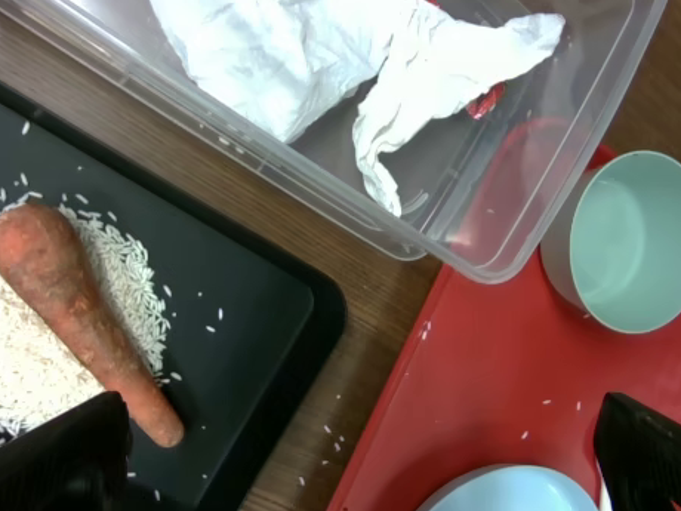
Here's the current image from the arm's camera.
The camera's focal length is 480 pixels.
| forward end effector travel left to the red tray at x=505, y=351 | 20 cm. |
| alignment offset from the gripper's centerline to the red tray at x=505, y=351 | Right by 10 cm / down by 14 cm. |
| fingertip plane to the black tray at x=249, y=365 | 16 cm. |
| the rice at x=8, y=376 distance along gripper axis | 12 cm. |
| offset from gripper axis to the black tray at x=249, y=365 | Left by 7 cm / down by 12 cm. |
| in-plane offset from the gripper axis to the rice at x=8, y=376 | Left by 19 cm / down by 10 cm. |
